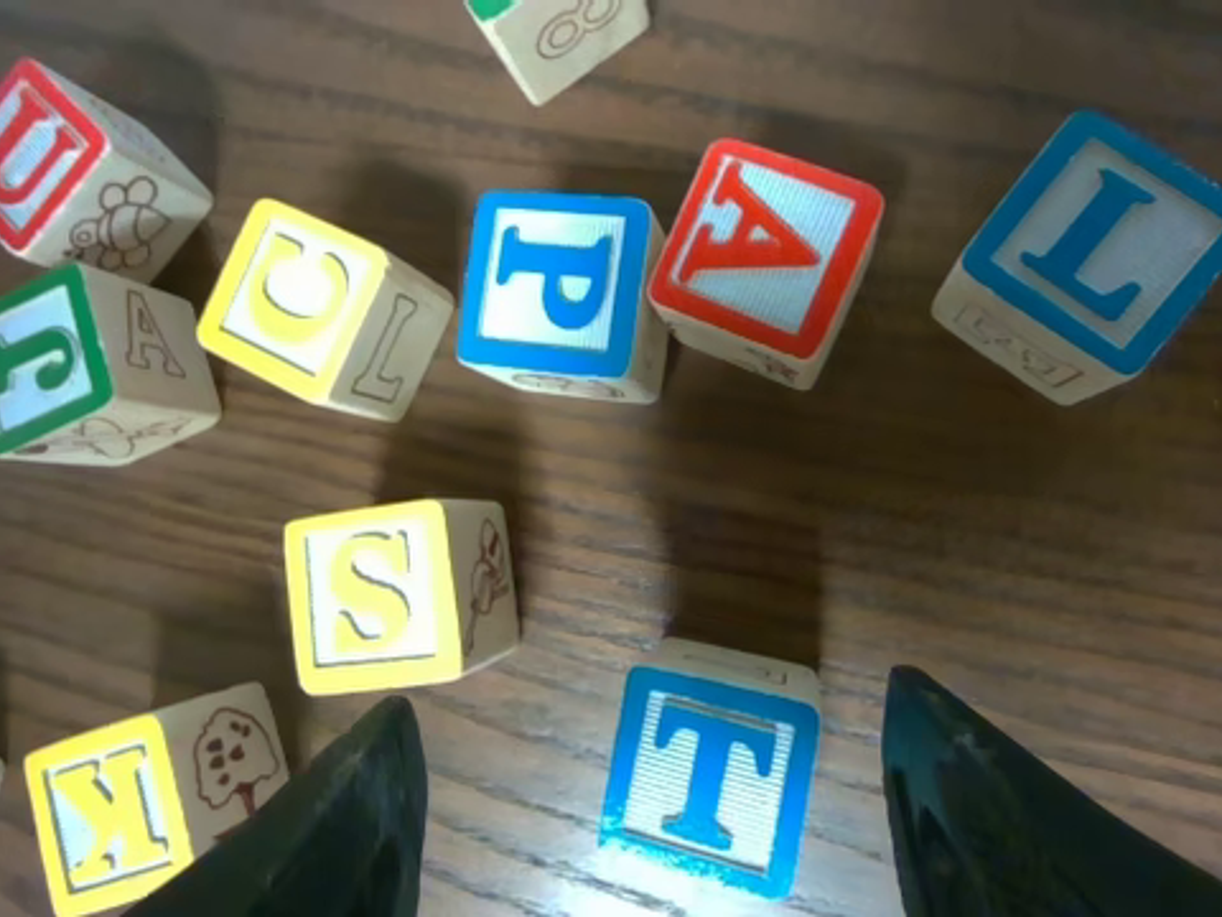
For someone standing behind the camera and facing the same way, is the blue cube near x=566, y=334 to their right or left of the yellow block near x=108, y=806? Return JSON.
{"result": "right"}
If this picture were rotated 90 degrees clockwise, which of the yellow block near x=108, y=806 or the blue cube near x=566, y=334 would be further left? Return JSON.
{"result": "the yellow block"}
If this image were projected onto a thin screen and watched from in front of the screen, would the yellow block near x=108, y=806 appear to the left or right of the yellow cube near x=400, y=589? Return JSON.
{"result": "left"}
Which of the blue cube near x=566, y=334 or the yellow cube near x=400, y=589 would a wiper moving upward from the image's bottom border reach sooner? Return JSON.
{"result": "the yellow cube"}
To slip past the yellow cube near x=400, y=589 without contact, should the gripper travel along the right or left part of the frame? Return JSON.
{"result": "right"}
